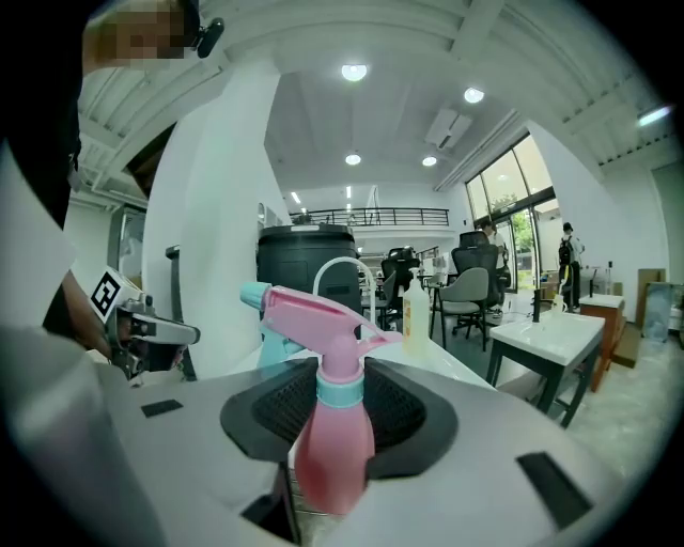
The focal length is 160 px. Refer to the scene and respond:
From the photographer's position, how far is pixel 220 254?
1.517ft

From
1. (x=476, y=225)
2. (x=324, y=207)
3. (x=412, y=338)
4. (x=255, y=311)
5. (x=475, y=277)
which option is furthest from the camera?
(x=324, y=207)

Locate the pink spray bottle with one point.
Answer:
[331,454]

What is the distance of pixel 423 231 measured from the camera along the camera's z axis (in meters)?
5.787

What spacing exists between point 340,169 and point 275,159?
2.221 meters

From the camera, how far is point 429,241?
236.18 inches

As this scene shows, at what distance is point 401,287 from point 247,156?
2.033 meters

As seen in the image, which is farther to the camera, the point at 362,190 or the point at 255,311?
the point at 362,190

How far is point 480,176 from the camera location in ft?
13.181

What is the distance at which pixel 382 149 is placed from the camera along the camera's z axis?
433.8 cm

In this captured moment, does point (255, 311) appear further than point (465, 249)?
No

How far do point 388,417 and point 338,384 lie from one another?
0.034 m

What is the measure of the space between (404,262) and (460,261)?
2.184 feet

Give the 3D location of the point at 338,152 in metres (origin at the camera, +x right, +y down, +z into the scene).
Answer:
(-0.147, -3.983, 4.387)

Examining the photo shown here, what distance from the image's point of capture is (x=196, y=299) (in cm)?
41.3

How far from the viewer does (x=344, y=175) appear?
537.4cm

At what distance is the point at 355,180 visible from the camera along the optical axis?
5.492 meters

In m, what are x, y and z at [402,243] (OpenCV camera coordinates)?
(2.323, -1.335, 6.022)
